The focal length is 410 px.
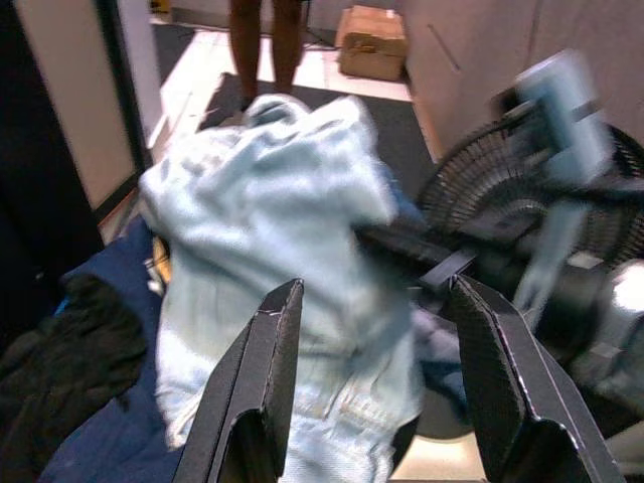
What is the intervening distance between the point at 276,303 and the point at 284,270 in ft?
0.601

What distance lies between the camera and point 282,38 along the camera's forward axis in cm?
128.3

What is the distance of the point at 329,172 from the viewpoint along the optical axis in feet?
0.868

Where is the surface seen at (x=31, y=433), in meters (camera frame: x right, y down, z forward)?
(-0.160, 0.105, 0.222)

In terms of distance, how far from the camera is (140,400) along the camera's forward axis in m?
0.256

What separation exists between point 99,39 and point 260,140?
2.752 feet

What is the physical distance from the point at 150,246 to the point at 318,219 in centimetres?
18.9

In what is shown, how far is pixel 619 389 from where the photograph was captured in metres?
0.169

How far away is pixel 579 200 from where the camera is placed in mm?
160

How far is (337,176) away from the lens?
0.863ft

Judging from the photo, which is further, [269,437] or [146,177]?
[146,177]

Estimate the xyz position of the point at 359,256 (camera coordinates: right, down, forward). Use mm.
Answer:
(21, 10, 265)

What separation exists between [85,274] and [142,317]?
0.059 meters

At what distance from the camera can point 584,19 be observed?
2.637 feet

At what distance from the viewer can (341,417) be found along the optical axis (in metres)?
0.261

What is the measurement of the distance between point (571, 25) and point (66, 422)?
103.9 cm

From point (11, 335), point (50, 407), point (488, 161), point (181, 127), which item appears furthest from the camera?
point (181, 127)

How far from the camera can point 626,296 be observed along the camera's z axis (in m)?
0.164

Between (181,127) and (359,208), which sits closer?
(359,208)

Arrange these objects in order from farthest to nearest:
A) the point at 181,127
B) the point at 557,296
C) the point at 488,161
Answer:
the point at 181,127
the point at 488,161
the point at 557,296

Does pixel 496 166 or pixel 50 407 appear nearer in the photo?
pixel 50 407

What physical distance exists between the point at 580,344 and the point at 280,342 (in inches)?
5.97

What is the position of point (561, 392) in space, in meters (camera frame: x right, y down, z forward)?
(0.039, 0.025, 0.068)
